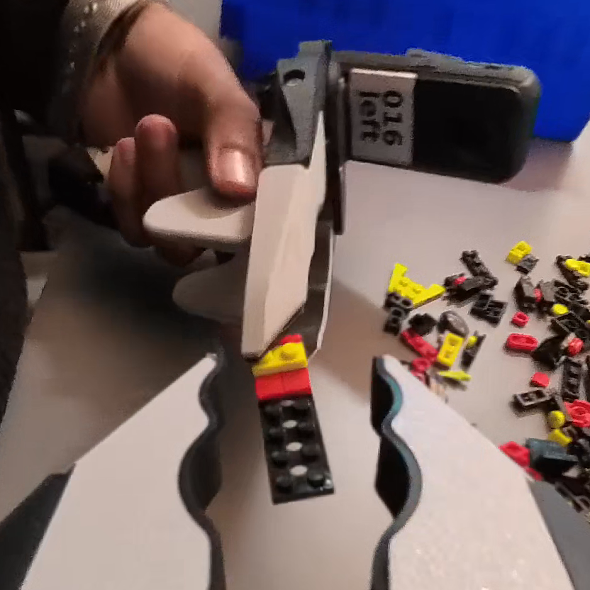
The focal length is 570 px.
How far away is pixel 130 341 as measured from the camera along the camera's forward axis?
258mm

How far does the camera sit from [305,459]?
142mm

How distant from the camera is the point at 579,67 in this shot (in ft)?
1.452

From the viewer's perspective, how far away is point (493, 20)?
0.426 m

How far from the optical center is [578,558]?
0.072m

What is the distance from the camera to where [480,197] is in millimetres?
403

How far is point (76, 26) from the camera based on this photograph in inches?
10.55
